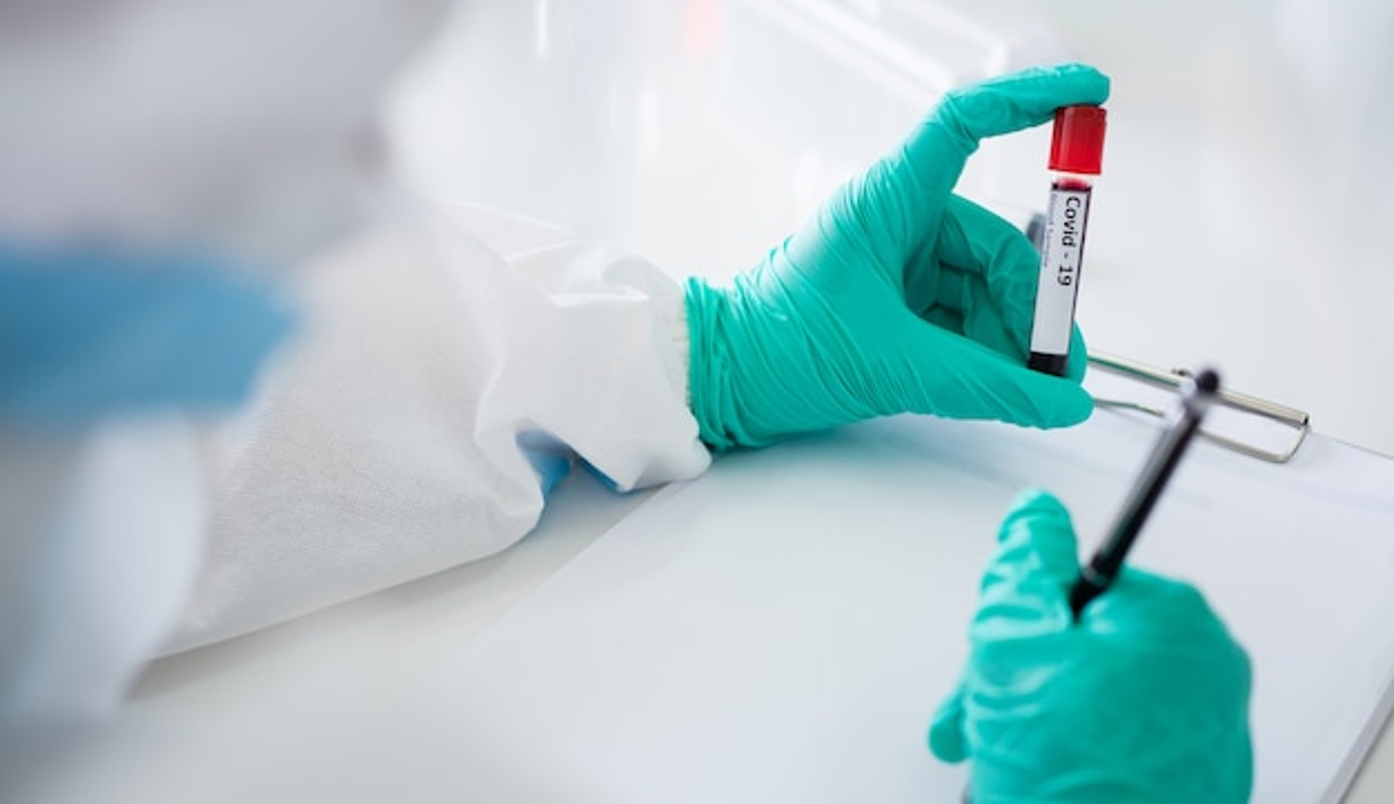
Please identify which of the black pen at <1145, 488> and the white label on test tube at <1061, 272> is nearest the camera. the black pen
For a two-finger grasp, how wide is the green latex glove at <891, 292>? ~4.1 inches
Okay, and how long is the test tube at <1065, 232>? ~3.3 inches
